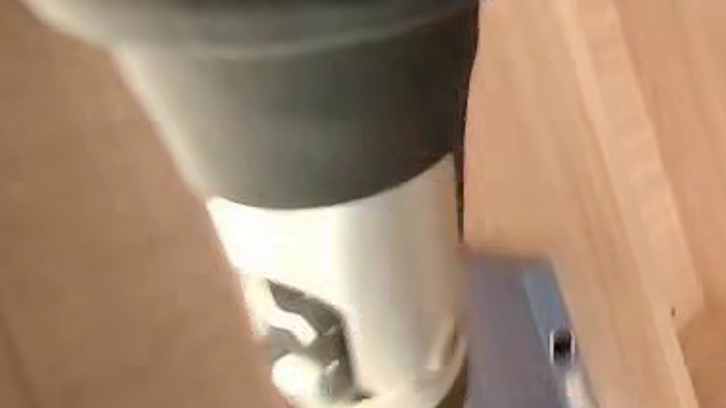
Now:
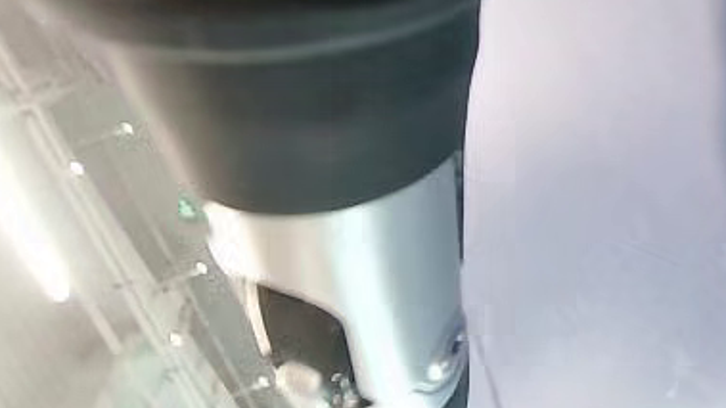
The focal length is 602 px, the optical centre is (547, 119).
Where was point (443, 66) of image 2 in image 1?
on the gripper
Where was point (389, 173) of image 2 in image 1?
on the gripper
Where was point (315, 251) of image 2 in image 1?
moved
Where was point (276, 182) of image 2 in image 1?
on the gripper
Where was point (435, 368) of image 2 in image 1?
on the gripper
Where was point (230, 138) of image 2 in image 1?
on the gripper
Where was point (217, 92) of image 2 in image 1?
on the gripper
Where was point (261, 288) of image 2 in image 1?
on the gripper
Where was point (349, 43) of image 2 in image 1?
on the gripper
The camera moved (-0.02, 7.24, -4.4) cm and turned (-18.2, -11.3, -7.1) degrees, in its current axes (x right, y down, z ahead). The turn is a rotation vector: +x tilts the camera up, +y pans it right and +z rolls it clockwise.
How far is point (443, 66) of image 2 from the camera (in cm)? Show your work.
Match in image 1: it moves with the camera, so can't triangulate
Depth ≈ 7.2 cm
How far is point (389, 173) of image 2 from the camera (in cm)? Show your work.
Match in image 1: it moves with the camera, so can't triangulate
Depth ≈ 7.8 cm
